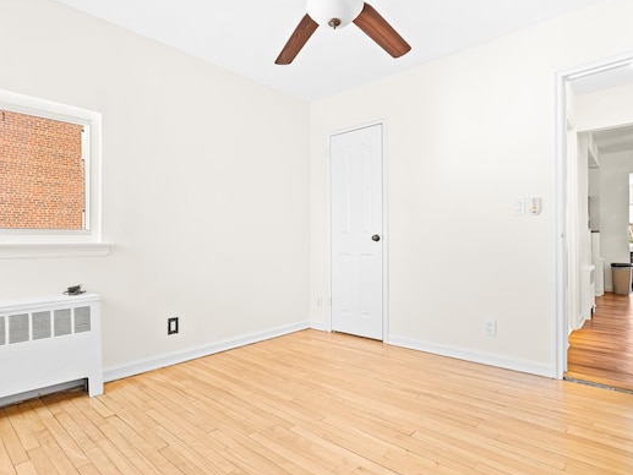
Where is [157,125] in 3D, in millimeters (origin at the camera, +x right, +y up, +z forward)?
(-1273, 894, 2916)

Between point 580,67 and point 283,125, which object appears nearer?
point 580,67

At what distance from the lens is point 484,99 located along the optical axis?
308cm

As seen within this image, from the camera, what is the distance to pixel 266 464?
168 centimetres

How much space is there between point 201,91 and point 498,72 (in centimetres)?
247

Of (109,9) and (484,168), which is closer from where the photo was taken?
(109,9)

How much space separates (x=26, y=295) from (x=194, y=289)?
1183mm

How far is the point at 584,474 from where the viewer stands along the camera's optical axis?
5.34 ft

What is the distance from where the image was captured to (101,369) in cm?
238

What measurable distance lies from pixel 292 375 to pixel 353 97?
9.19ft

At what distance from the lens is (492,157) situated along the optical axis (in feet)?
10.0

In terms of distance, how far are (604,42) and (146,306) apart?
3.74 metres

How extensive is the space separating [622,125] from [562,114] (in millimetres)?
1897

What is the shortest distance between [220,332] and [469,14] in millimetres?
3193

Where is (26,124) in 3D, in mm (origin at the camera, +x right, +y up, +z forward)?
(-1930, 753, 2395)

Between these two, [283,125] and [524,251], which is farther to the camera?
[283,125]

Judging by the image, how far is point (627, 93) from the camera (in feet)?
12.8

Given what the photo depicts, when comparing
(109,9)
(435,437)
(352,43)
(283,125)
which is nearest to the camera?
(435,437)

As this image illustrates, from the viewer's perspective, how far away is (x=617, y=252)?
7149 millimetres

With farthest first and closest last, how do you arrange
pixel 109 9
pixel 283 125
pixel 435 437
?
pixel 283 125
pixel 109 9
pixel 435 437

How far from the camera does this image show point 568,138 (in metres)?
4.05

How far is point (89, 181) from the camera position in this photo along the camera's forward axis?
261 cm

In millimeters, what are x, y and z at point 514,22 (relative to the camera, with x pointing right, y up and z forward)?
(1450, 1578, 2767)
